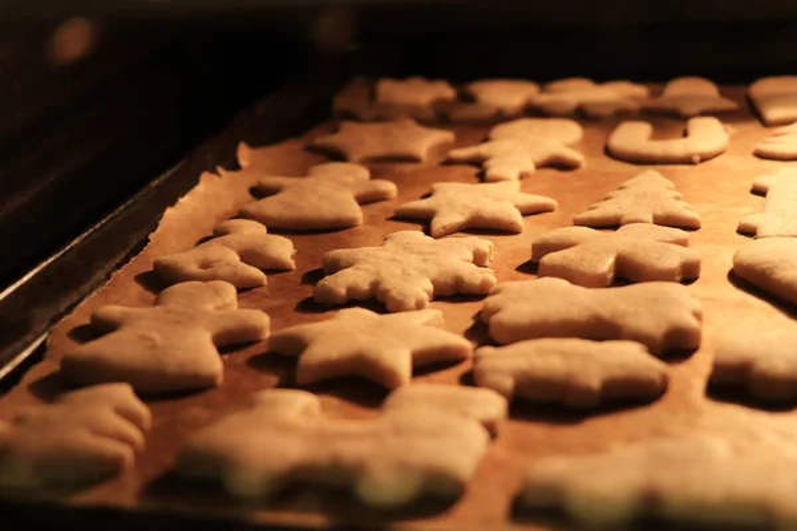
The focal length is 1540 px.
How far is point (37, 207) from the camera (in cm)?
57.8
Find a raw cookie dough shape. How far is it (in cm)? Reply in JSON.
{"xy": [347, 446], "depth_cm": 40.1}
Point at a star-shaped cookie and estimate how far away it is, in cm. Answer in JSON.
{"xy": [369, 345], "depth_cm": 45.0}
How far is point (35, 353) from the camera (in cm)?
47.9
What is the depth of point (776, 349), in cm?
43.8
